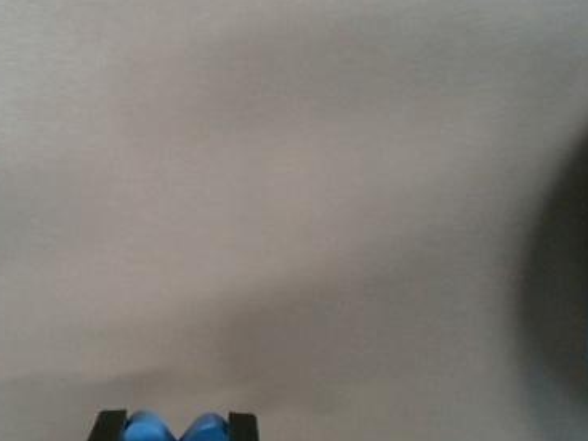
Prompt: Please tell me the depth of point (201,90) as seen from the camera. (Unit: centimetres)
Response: 18.2 cm.

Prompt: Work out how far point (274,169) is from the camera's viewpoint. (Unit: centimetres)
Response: 19.1 cm.

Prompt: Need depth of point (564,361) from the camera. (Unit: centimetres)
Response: 22.1 cm.

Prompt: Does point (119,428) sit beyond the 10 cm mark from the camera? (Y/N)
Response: Y.

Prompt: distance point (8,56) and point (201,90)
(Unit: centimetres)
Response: 5.7 cm.

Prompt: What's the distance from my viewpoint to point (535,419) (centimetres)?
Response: 22.6 cm.

